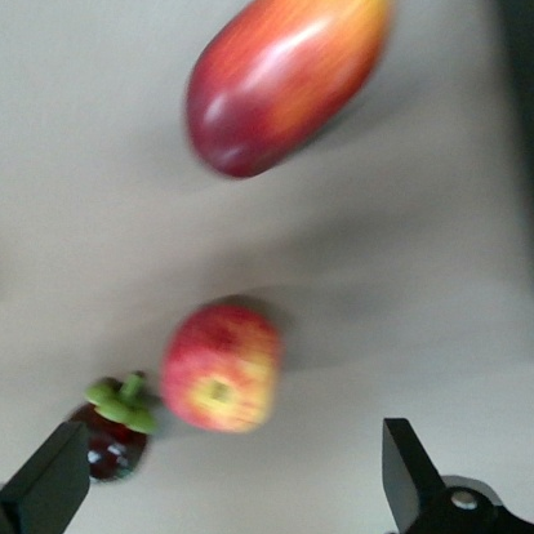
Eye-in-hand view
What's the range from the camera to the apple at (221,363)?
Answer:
~27.4 cm
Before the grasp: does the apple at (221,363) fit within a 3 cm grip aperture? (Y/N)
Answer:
N
